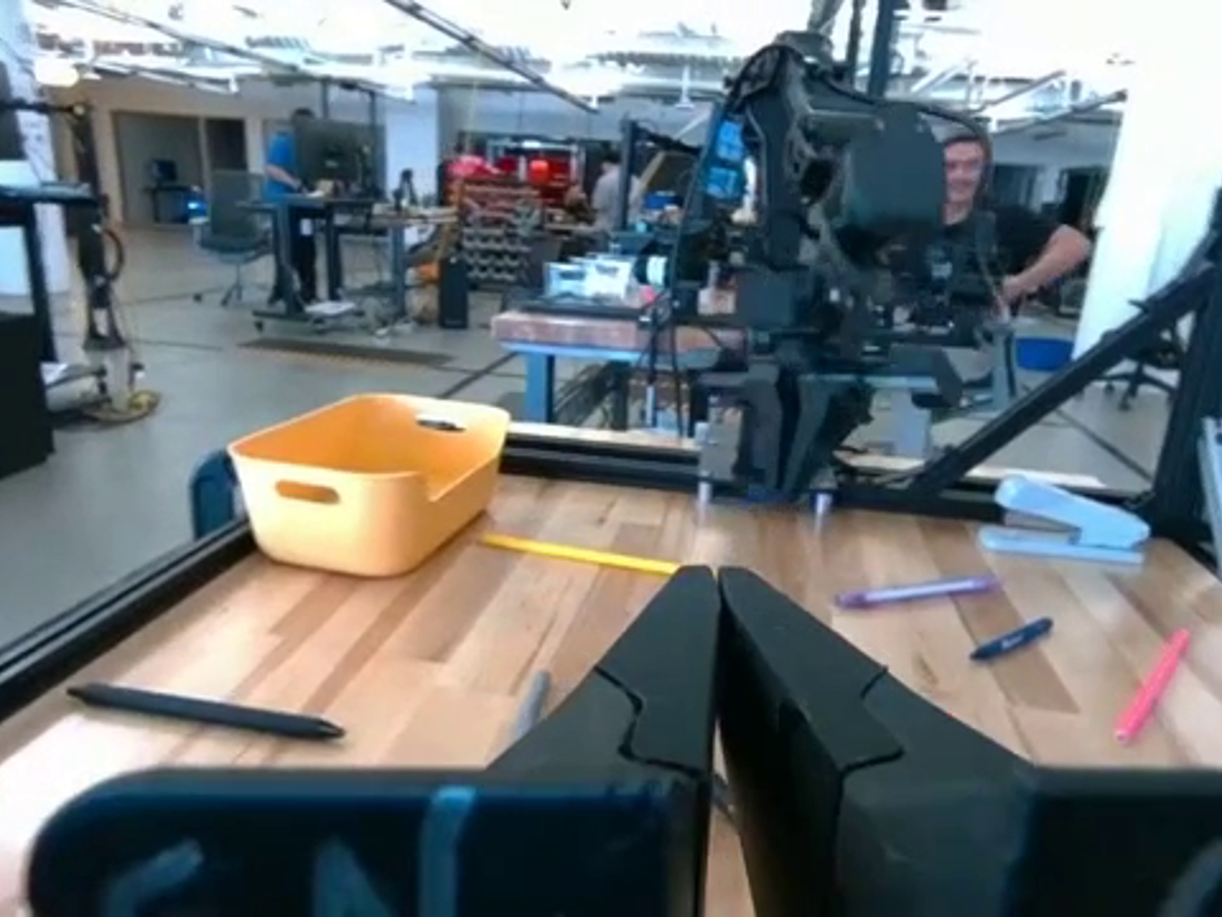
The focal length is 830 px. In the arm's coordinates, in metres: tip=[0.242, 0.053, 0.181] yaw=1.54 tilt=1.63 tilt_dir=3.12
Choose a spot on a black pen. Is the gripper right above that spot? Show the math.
Black pen: at (100, 696)
Where the gripper would land: below the image
Gap right in the image: about -0.277 m
Gap up in the image: about 0.258 m
Image right, in the arm's axes = (cos(yaw), sin(yaw)) = (cos(1.54), sin(1.54)) = (0.031, 1.000)
Image up, in the arm's axes = (-sin(yaw), cos(yaw)) = (-1.000, 0.031)
Move = gap right * image right + gap up * image up = -0.277 * (0.031, 1.000) + 0.258 * (-1.000, 0.031) = (-0.267, -0.269) m
New position = tip + move = (0.242, 0.053) + (-0.267, -0.269) = (-0.025, -0.216) m
Distance to move = sqrt((-0.267)^2 + (-0.269)^2) = 0.379 m
Lined up (within 0.02 m)? 0.379 >= 0.02, so no
